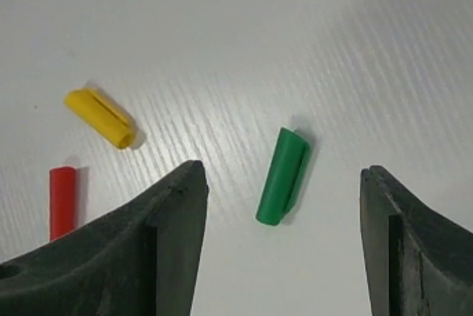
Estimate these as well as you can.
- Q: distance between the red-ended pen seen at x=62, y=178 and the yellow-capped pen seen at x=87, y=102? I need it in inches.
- They're about 1.6 in apart.
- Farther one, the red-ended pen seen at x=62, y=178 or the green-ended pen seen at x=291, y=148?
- The red-ended pen is more distant.
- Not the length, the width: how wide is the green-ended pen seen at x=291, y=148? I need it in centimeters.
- About 1.6 cm.
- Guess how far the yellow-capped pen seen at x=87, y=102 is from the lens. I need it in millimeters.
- It's roughly 273 mm from the lens.
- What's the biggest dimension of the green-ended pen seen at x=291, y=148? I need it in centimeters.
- Probably 4.1 cm.
